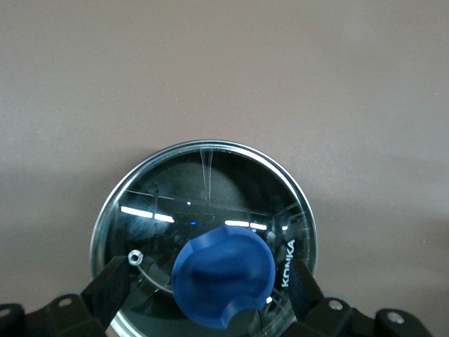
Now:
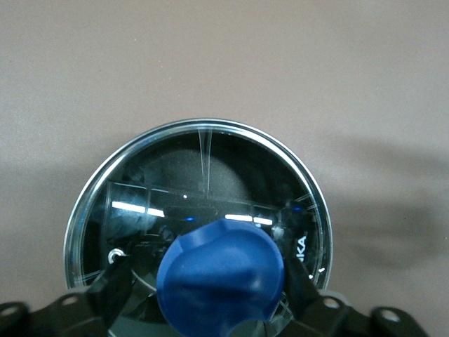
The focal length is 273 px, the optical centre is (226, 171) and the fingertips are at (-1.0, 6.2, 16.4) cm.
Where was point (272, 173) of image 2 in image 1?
[266, 184]
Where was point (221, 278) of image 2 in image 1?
[224, 274]
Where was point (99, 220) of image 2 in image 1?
[121, 226]
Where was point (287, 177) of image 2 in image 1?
[279, 189]
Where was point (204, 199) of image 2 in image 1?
[206, 207]
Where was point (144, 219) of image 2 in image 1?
[159, 225]
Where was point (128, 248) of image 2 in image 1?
[143, 250]
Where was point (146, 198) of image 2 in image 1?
[154, 204]
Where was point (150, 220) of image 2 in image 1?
[164, 226]
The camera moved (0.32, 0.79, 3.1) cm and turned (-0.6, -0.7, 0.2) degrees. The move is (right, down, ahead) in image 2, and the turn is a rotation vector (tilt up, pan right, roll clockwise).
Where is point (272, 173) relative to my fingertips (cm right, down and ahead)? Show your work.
Match in image 1: (266, 184)
Lens distortion: small
Without the rotation = (266, 184) rotated by (0.6, 0.7, -0.2) degrees = (269, 181)
Shift in y = 181 − 173 = 8 px, too small to triangulate
Estimated depth ≈ 20.1 cm
Right of the camera = (x − centre x) × depth / focal length = (272 − 226) × 20.1 / 273 = 3.4 cm
Down from the camera = (y − centre y) × depth / focal length = (173 − 171) × 20.1 / 273 = 0.1 cm
From the fingertips = (right, down, depth) − fingertips = (3.4, 0.1, 20.1) − (-1.0, 6.2, 16.4) = (4.4, -6.1, 3.7) cm
Is that point where the fingertips would close? no
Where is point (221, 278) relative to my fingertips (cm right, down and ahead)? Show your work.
Match in image 1: (224, 274)
Lens distortion: small
Without the rotation = (224, 274) rotated by (0.6, 0.7, -0.2) degrees = (228, 271)
Shift in x = 228 − 221 = 7 px, too small to triangulate
Estimated depth ≈ 12.9 cm
Right of the camera = (x − centre x) × depth / focal length = (221 − 226) × 12.9 / 273 = -0.2 cm
Down from the camera = (y − centre y) × depth / focal length = (278 − 171) × 12.9 / 273 = 5.1 cm
From the fingertips = (right, down, depth) − fingertips = (-0.2, 5.1, 12.9) − (-1.0, 6.2, 16.4) = (0.8, -1.1, -3.5) cm
Is that point where the fingertips would close? maybe
